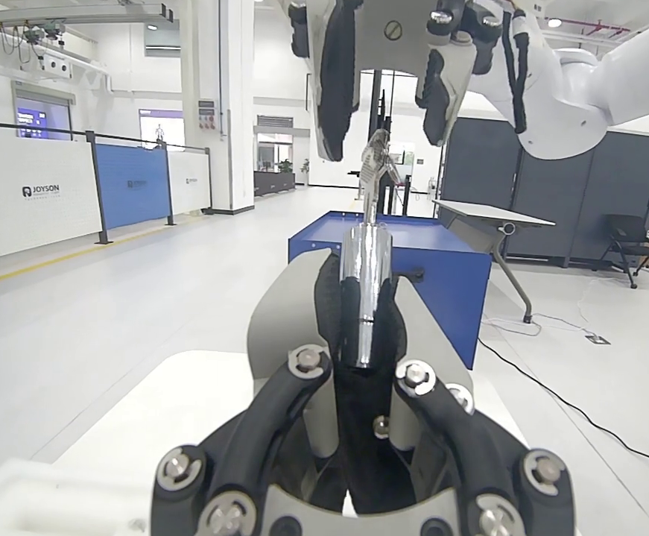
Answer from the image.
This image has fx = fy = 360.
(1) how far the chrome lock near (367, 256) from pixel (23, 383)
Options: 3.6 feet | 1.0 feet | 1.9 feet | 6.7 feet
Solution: 6.7 feet
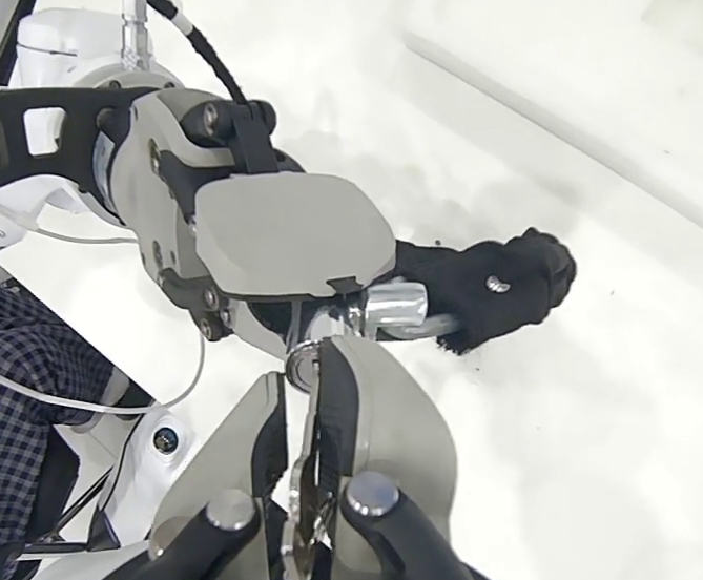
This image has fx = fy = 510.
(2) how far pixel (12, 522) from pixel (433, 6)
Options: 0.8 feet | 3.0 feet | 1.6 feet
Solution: 3.0 feet
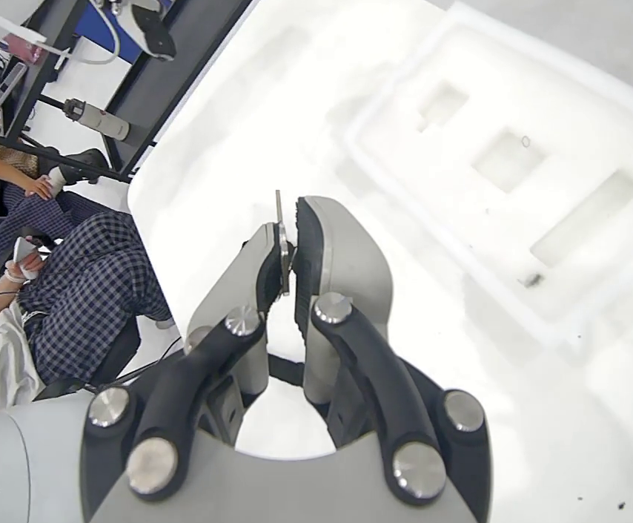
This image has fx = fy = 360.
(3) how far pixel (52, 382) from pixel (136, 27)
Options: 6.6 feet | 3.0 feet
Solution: 3.0 feet
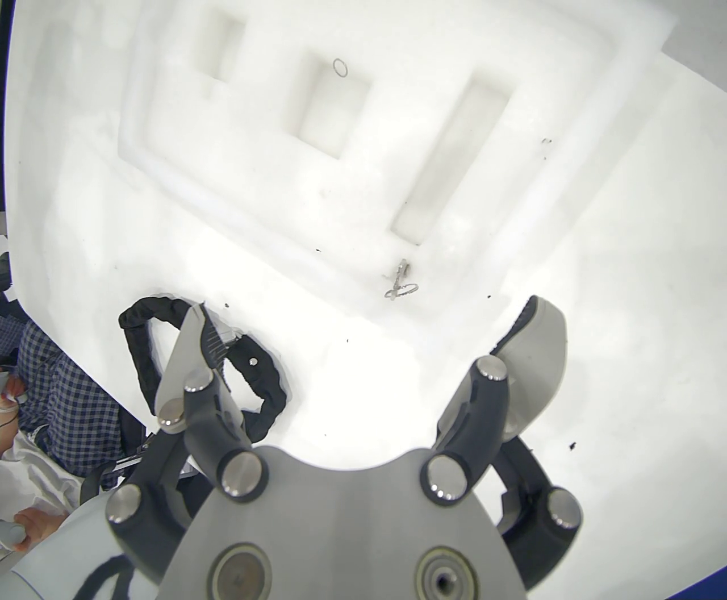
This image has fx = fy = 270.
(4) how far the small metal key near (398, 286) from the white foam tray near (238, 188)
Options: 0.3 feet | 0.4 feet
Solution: 0.4 feet
